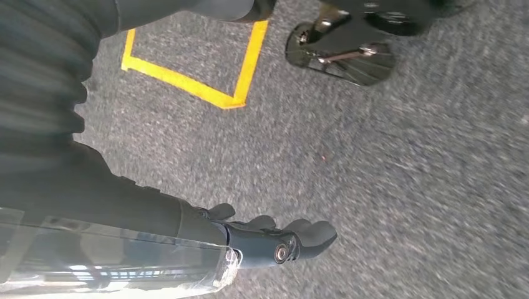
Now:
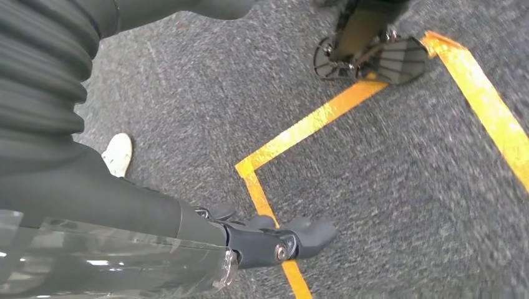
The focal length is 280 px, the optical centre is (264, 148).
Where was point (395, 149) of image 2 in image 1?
[373, 161]
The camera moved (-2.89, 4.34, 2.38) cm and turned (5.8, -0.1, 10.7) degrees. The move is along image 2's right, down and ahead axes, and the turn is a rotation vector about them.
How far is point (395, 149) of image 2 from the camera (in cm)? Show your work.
In image 1: (373, 161)
Lens distortion: small
Without the rotation = (373, 161) rotated by (-5.8, 0.1, -10.7) degrees = (377, 169)
Parallax in y = 169 - 149 = 20 px
Pixels from centre = 169 - 148 = 21 px
Depth = (focal length × move down - pixels from centre × move ahead) / parallax = (280 × 4.34 - 21 × 2.38) / 20 = (1215.2 - 49.98) / 20 = 1165.22 / 20 = 58.3 cm
